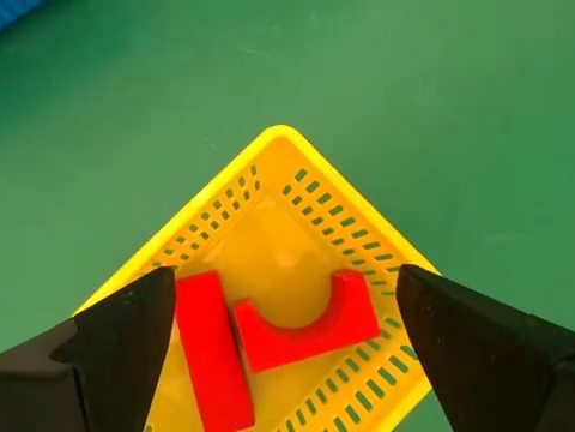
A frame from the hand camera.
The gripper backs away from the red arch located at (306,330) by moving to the left.
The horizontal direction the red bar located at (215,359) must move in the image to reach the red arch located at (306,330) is right.
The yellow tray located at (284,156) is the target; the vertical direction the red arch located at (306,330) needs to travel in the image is up.
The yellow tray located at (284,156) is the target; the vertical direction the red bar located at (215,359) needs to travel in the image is up.
